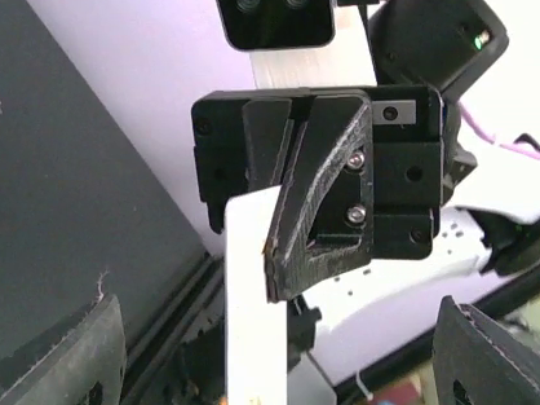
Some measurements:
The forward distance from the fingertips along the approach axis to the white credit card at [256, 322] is 22mm.
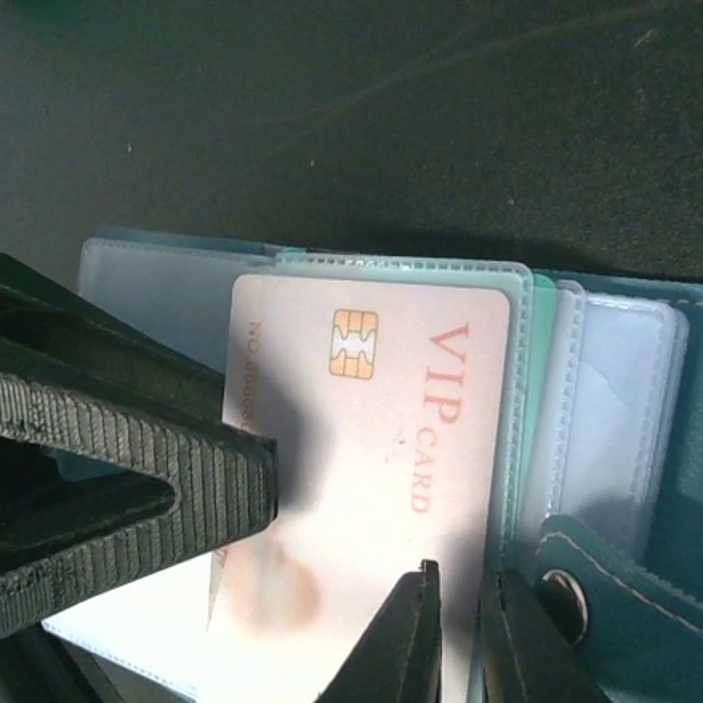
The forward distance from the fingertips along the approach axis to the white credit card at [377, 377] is 19mm.
